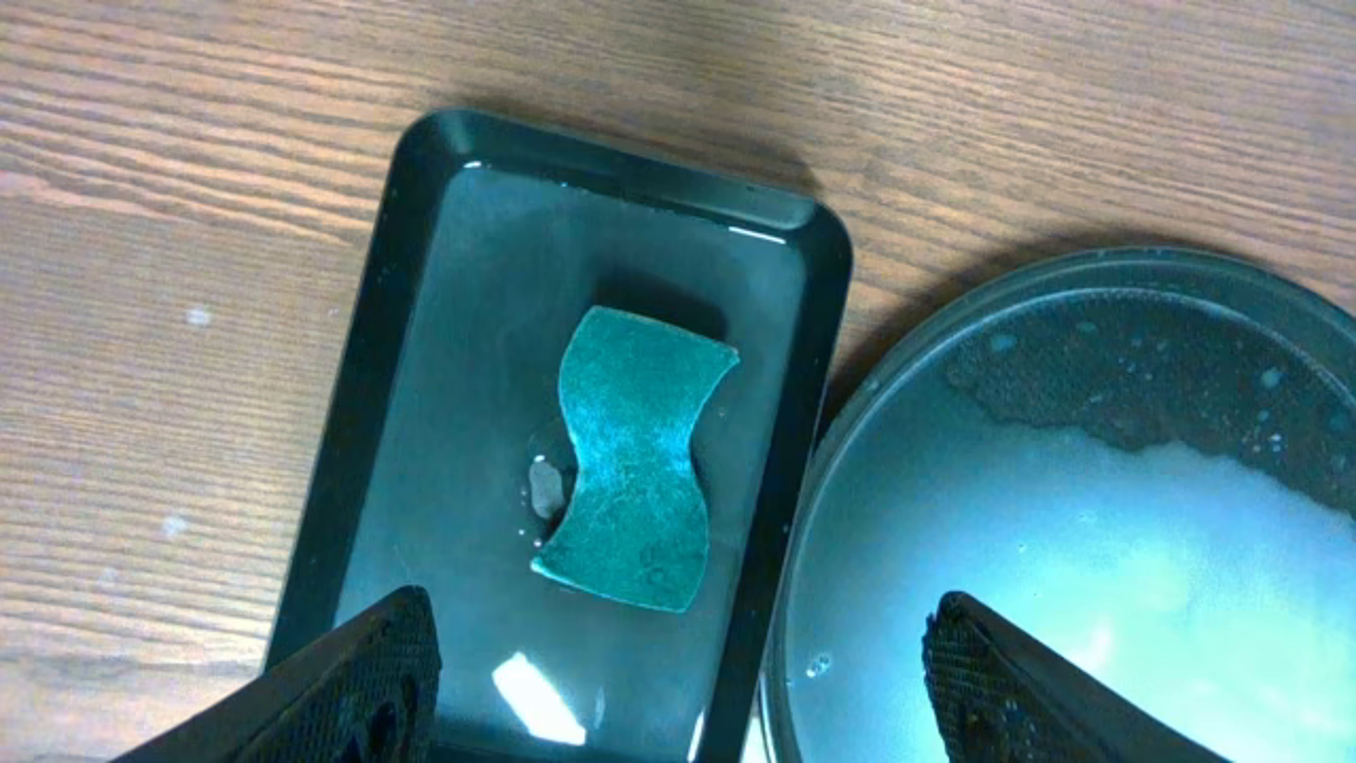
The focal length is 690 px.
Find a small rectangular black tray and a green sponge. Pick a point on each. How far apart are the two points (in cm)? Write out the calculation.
Small rectangular black tray: at (384, 342), depth ~ 29.1 cm
Green sponge: at (632, 454), depth ~ 28.1 cm
Gap across the image ~ 11.6 cm
Depth gap = 29.1 - 28.1 = 1.0 cm
Total distance = sqrt(gap across the image**2 + depth gap**2) = sqrt(11.6**2 + 1.0**2) = 11.6 cm
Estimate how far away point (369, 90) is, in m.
0.307
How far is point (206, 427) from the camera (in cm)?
29.5
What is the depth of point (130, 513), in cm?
29.2
